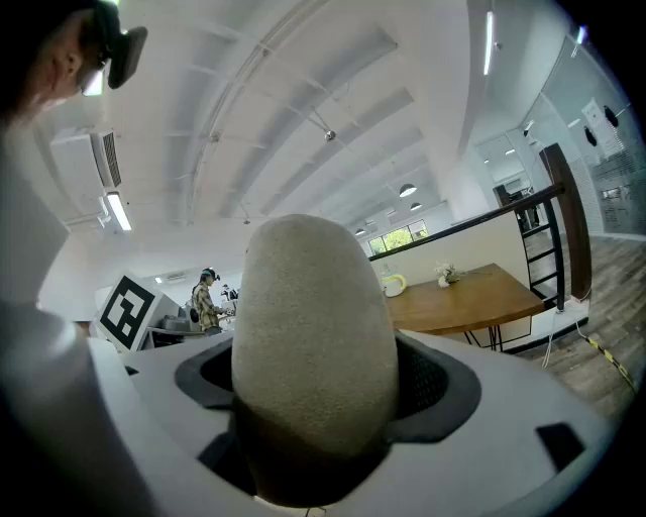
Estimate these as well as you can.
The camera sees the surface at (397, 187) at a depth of five hundred three centimetres.
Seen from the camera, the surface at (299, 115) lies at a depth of two hundred eight centimetres.
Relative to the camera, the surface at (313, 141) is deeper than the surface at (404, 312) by two hundred twenty-two centimetres.
